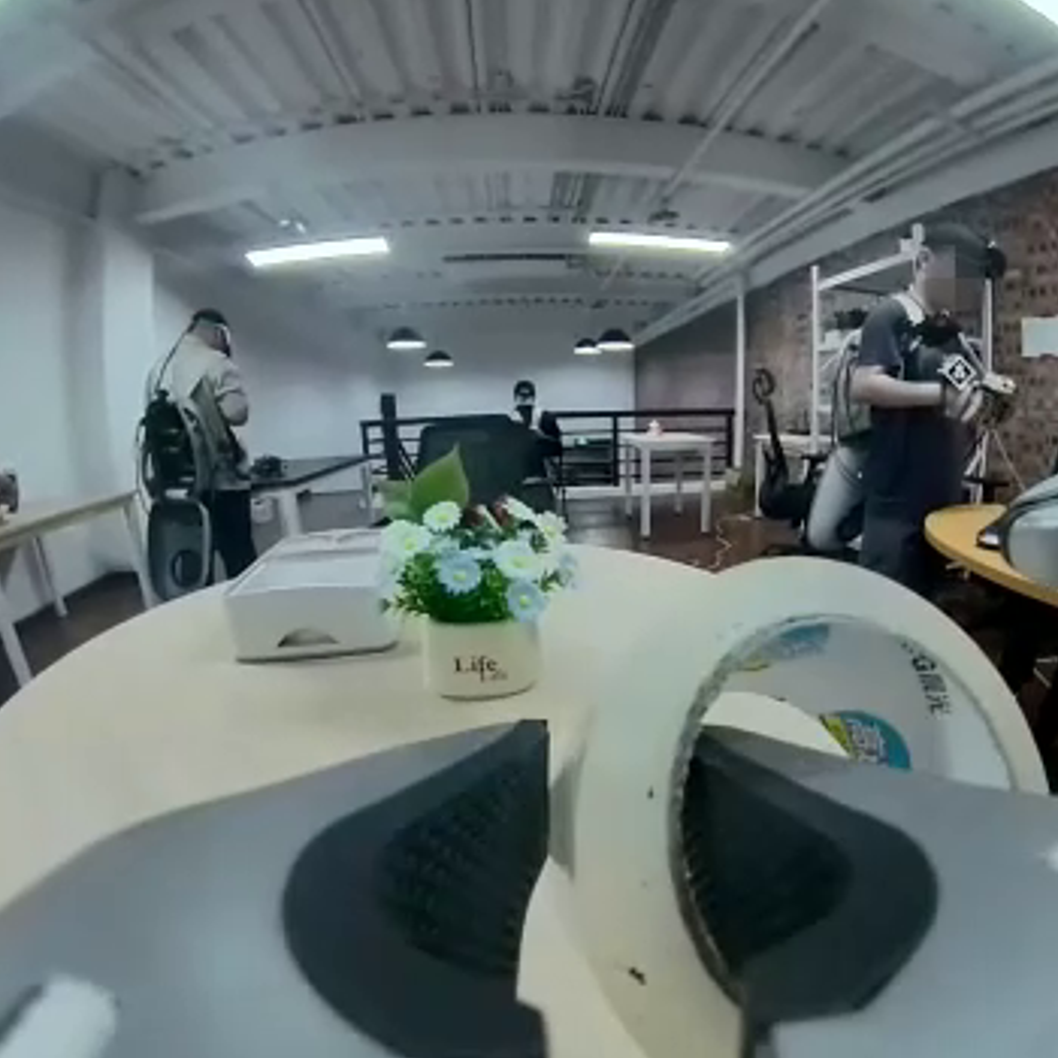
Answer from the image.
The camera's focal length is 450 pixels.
Estimate the actual length of the flower pot located at (485, 666). Tell me briefly.
Best guess, 10.9 cm.
Looking at this photo, what's the depth of the flower pot located at (485, 666)? Tell me briefly.
Roughly 39.7 cm.
